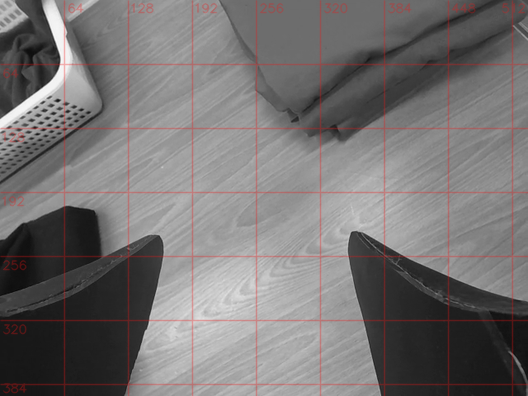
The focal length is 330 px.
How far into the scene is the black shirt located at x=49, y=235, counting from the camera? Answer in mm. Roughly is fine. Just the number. 381
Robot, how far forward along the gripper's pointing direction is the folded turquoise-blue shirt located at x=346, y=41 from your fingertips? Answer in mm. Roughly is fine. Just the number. 211
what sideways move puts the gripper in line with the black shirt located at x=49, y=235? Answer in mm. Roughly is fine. 249 to the left
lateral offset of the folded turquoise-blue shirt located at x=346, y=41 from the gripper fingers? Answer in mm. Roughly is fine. 78 to the right
